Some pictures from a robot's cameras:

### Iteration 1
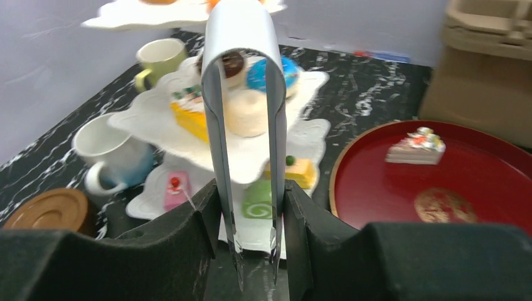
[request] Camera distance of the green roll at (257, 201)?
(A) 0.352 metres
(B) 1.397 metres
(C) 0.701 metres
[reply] A

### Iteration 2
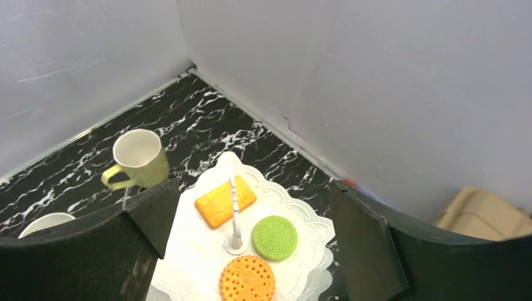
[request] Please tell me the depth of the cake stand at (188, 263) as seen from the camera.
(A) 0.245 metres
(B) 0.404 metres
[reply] A
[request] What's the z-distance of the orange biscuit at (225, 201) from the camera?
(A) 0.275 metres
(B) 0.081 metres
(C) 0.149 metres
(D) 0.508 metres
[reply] A
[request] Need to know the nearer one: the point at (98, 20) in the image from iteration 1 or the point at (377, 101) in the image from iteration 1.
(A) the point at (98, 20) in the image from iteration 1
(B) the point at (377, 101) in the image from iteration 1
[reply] A
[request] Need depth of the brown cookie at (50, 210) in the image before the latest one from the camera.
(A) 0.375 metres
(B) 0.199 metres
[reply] A
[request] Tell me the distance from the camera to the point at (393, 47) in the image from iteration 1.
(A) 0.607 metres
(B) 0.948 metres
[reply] A
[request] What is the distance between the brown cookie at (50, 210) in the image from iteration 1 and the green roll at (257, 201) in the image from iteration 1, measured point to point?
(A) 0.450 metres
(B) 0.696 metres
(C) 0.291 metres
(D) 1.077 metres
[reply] C
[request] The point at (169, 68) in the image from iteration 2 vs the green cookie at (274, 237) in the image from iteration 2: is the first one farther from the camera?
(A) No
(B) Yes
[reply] B
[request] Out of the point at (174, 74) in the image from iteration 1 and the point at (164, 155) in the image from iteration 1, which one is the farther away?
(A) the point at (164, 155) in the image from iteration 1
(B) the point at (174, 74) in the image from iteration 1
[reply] A
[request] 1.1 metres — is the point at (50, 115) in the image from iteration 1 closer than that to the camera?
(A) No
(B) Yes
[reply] B
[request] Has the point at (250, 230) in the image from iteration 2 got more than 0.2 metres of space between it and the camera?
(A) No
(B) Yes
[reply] B
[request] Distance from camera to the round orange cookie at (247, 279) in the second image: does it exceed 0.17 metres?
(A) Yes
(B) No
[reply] A
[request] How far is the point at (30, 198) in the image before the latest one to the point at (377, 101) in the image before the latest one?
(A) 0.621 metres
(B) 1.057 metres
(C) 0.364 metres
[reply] A
